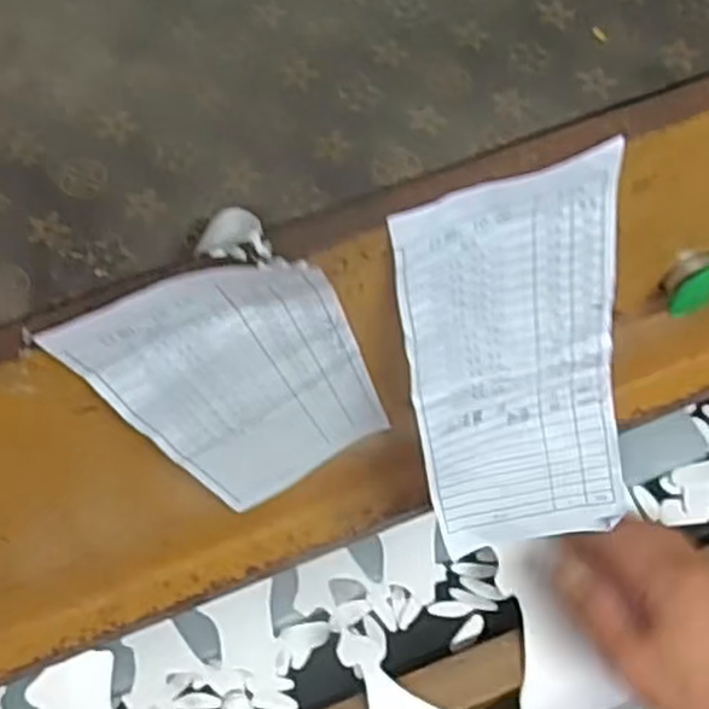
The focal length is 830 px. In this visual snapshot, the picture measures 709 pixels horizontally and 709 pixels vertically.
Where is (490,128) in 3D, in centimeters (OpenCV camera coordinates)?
(5.6, -9.3, 34.6)

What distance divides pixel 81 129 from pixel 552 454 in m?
0.263

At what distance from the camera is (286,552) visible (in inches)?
20.01

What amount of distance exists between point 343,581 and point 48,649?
184mm

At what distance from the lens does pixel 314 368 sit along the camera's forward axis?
0.362 m

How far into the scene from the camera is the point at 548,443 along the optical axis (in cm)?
40.5

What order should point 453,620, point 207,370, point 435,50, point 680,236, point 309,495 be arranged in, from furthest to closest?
1. point 453,620
2. point 309,495
3. point 680,236
4. point 435,50
5. point 207,370

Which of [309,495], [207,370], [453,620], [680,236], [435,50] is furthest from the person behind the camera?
[453,620]

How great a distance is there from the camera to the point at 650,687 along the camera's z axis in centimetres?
43.2

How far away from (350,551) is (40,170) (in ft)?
1.034

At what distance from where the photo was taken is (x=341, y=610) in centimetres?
54.7

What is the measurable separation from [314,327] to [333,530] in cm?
21.3

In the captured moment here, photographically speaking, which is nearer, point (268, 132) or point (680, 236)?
point (268, 132)

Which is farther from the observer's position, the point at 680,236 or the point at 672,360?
the point at 672,360

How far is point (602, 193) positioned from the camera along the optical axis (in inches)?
12.79

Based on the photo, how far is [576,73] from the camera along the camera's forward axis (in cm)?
36.5

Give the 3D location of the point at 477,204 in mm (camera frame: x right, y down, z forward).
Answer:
(45, -55, 306)

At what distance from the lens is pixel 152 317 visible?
0.277 m

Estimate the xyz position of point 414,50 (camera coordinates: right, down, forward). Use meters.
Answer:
(0.026, -0.132, 0.364)

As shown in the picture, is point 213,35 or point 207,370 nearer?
point 207,370

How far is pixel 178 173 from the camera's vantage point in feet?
1.112

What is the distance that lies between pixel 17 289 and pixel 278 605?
0.299m

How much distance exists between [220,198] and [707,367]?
0.372 metres
